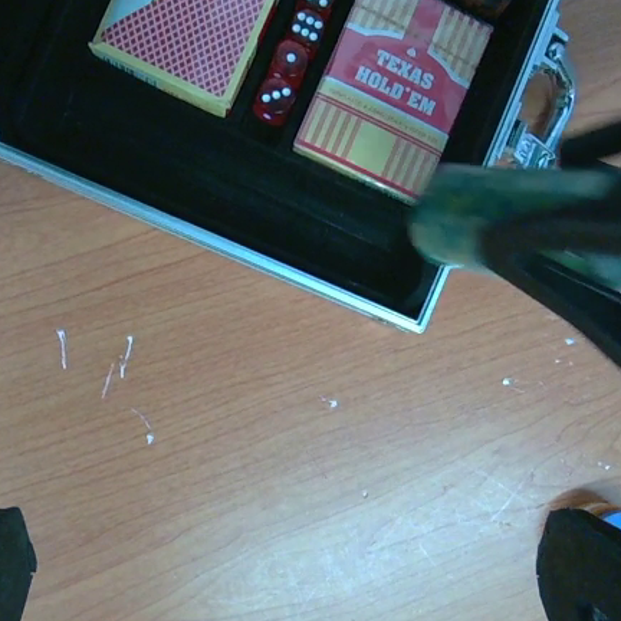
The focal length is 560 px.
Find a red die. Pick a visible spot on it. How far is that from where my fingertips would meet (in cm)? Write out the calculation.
Where the fingertips would meet: pixel (284, 543), depth ≈ 9.5 cm
Red die: pixel (275, 101), depth ≈ 25.5 cm
Forward = object depth - fingertip depth = 25.5 - 9.5 = 16.0 cm
Right of the fingertips ≈ -0.3 cm
Down from the fingertips ≈ -14.3 cm
Distance = √(forward² + right² + down²) = √(16.0² + (-0.3)² + (-14.3)²) = 21.5 cm
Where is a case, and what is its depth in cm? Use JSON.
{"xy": [226, 186], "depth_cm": 26.6}
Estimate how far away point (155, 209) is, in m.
0.237
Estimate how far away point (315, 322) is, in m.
0.282
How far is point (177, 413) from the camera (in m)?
0.275
